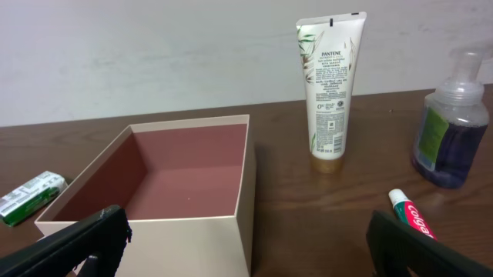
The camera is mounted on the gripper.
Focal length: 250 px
For the fingertips to be even with the toothpaste, the arm must advance 13.4 centimetres.
To aim the arm at the lotion tube, jog it 10.3 centimetres to the right and 0.2 centimetres up.
With respect to the fingers, the toothpaste is located on the right.
The along-axis distance from the fingertips to the lotion tube works out to 23.6 centimetres.
